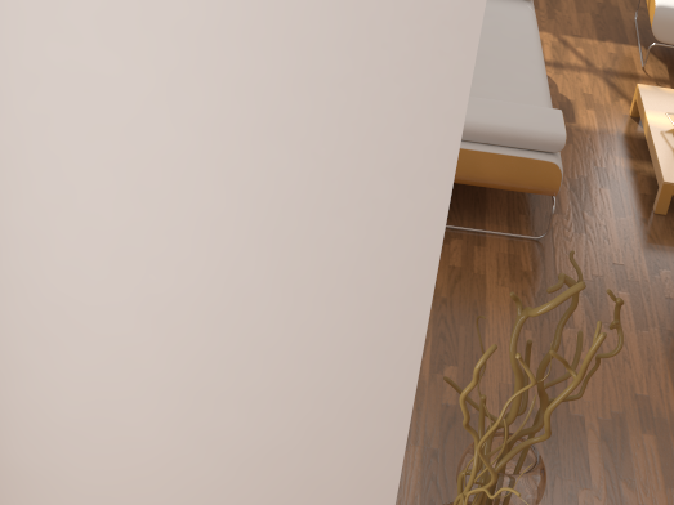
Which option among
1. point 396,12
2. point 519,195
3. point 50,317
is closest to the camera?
point 396,12

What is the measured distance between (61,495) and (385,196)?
95cm

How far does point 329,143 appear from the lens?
1817mm

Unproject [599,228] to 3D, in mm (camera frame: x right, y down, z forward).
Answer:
(1043, -95, 4493)

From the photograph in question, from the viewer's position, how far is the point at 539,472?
245 cm

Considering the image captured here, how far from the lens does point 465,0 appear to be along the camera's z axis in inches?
65.9

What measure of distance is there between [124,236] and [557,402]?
85 centimetres

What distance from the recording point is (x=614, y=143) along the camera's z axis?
5.18 m

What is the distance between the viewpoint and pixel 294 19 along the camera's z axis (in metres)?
1.72

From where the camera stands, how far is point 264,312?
6.56ft

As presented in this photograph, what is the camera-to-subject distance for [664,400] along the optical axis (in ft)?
11.8

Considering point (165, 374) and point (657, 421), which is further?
point (657, 421)

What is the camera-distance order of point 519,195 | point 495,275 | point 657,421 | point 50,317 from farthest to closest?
1. point 519,195
2. point 495,275
3. point 657,421
4. point 50,317

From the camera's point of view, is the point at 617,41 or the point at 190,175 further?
the point at 617,41

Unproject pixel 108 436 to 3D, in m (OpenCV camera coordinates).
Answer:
(-0.43, 0.35, 2.19)

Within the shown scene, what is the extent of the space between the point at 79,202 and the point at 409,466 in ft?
5.20

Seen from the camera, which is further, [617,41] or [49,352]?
[617,41]

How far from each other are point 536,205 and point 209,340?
278 cm

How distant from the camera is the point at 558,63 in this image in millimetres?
5928

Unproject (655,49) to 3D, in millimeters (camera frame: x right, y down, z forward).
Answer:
(1751, -1116, 6267)

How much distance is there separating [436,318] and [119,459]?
1.80 metres

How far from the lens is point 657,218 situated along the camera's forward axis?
15.2 feet

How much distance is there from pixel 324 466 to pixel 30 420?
0.56 metres
